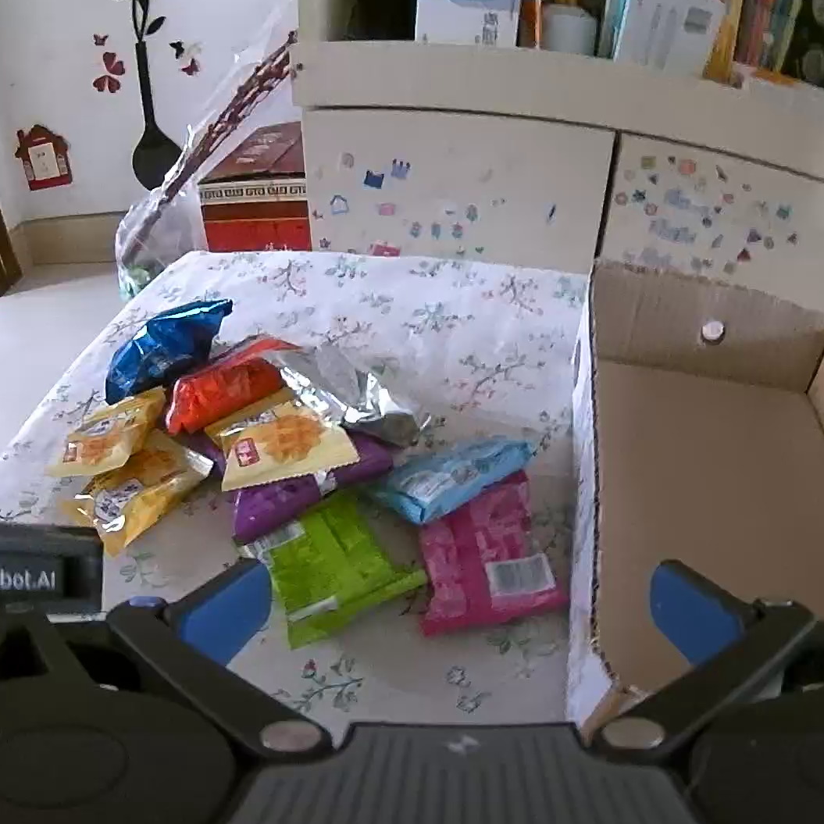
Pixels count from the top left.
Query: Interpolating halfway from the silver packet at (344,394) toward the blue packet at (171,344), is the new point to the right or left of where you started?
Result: Left.
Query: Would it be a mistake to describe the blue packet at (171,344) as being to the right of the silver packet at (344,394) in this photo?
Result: Yes.
